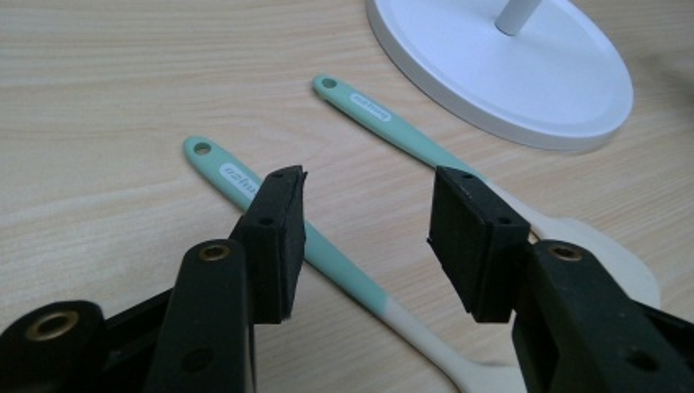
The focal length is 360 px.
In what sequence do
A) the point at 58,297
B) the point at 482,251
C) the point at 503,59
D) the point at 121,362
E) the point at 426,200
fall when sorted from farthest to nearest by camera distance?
the point at 503,59
the point at 426,200
the point at 58,297
the point at 482,251
the point at 121,362

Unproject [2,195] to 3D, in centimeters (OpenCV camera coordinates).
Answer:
(-12.4, 0.0, 12.8)

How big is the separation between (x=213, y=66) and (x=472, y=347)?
181 millimetres

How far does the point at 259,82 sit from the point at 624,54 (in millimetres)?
328

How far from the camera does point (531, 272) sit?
74mm

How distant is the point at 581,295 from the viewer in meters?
0.061

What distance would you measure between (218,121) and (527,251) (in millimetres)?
143

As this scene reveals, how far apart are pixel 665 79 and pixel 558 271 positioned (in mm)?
361

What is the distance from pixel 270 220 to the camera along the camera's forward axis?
0.080m

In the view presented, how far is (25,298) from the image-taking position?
0.374 feet

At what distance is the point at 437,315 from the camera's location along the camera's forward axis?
0.147 metres

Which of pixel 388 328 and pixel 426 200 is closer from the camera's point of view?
pixel 388 328

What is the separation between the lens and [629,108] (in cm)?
24.8

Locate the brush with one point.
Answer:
(328, 259)

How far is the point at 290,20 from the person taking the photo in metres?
0.219

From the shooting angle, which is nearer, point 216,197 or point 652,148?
point 216,197

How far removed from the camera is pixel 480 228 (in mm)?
80

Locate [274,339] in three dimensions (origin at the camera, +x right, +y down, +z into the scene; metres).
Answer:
(-0.026, 0.051, 0.127)
